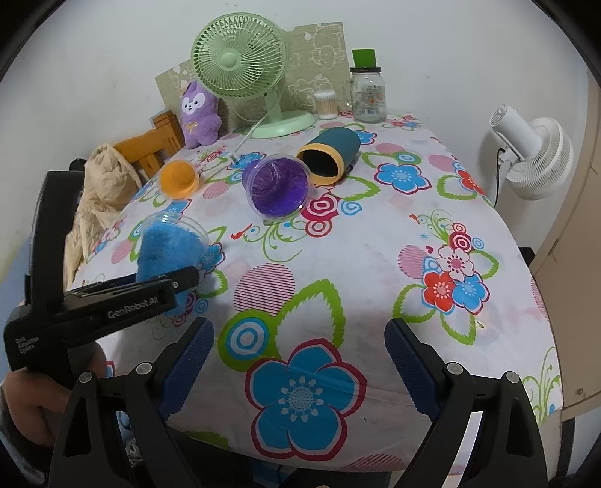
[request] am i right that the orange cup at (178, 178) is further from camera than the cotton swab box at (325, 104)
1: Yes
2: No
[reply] 2
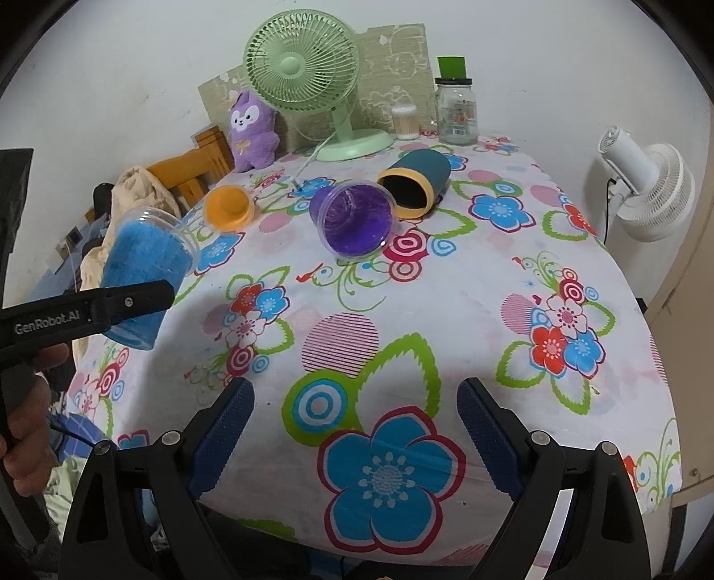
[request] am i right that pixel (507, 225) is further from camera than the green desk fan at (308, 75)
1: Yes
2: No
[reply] 2
